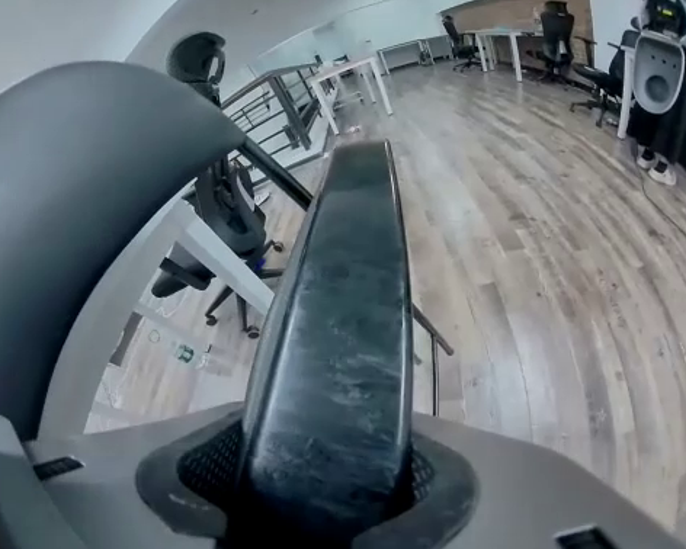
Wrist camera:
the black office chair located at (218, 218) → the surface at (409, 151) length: 1.60 m.
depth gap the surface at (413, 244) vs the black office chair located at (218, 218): 0.36 m.
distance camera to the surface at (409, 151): 1.67 m.
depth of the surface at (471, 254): 0.92 m.
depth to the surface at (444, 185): 1.26 m.
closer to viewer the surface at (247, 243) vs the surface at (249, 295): The surface at (249, 295).
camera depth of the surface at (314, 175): 1.99 m.
